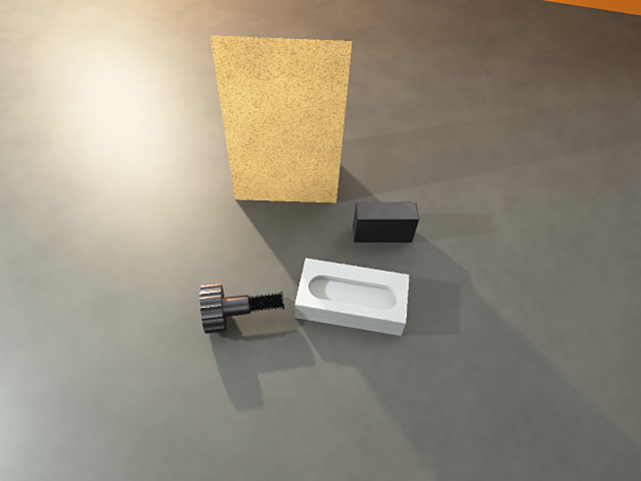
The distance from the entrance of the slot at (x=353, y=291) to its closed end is 0.8cm.
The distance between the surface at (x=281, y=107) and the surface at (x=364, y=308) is 17.5cm.
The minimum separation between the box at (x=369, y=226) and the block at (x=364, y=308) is 4.1cm.
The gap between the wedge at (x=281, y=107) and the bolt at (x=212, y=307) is 11.3cm.
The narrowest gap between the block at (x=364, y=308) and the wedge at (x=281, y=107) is 8.4cm.
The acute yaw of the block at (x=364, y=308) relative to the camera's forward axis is 83°.
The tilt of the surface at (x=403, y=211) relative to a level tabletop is 0°.
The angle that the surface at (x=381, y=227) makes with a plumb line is 0°.
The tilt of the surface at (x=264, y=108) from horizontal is 90°.
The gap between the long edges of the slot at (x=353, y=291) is 2.3cm.
